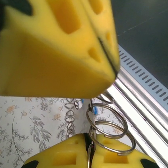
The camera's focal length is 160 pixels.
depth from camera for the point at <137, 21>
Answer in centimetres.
45.5 centimetres
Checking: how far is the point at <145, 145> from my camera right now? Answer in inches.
11.3 inches
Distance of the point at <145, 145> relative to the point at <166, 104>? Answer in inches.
3.8 inches
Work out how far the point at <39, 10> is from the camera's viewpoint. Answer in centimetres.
3.5 centimetres
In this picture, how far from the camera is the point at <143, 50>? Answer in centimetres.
39.9 centimetres
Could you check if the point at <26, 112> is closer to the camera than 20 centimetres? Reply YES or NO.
NO
